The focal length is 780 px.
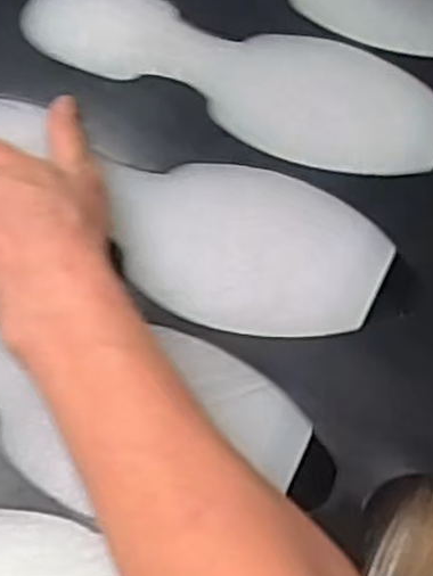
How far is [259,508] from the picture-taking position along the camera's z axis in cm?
31.3

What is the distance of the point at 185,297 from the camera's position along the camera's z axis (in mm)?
427

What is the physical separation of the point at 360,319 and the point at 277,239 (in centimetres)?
6.4

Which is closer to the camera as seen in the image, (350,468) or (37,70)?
(350,468)

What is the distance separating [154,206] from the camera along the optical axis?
447mm

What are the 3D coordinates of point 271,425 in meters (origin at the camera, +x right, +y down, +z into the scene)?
(0.027, 0.067, 0.406)

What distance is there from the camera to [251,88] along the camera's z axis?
47.3cm

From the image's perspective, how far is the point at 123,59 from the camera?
1.579 ft

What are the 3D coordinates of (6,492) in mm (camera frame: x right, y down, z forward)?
(-98, 94, 387)

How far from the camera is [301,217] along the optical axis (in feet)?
1.475

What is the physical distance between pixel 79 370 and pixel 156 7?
0.268m

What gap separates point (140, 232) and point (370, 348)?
14.0 centimetres

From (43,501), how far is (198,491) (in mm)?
107

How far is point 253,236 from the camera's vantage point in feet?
1.459

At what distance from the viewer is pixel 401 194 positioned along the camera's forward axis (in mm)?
462

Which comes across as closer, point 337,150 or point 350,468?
point 350,468

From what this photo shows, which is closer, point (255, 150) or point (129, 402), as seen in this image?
point (129, 402)

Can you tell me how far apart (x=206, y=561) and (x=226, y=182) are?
0.221 metres

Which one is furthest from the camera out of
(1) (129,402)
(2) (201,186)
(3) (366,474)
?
(2) (201,186)

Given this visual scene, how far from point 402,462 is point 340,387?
0.046 m

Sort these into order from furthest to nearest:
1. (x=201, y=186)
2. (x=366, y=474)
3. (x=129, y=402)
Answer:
(x=201, y=186)
(x=366, y=474)
(x=129, y=402)

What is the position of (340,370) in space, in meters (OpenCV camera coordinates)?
(0.064, 0.041, 0.416)

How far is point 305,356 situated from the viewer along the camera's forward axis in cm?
41.8
